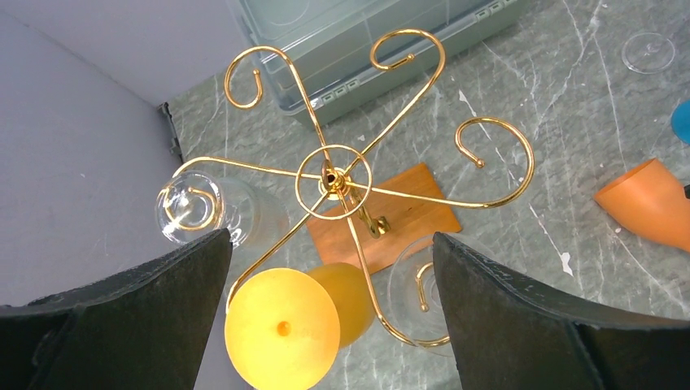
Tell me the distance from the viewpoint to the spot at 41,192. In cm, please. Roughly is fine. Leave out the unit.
40

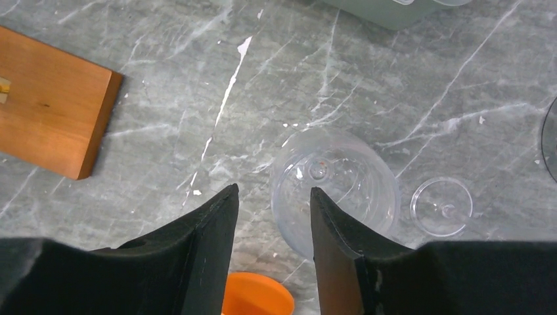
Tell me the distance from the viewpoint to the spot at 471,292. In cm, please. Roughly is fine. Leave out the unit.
3

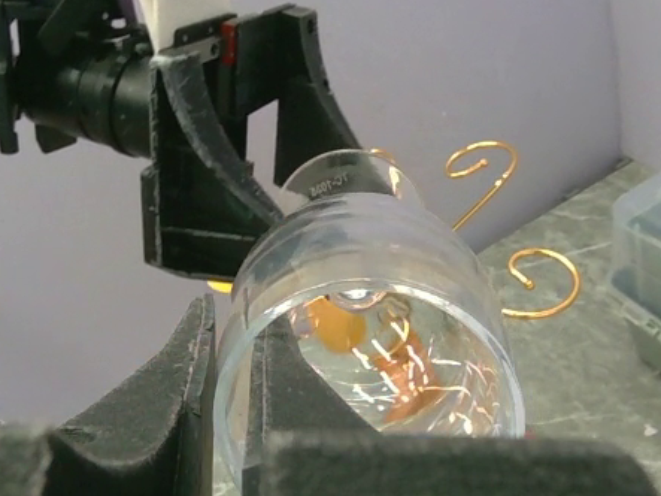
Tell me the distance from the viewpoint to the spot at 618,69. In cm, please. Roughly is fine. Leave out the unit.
88

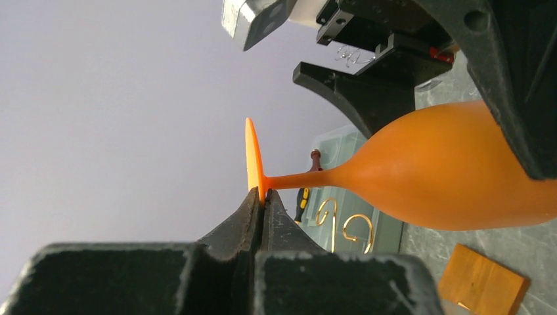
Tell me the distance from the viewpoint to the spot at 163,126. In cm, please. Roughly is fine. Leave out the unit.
72

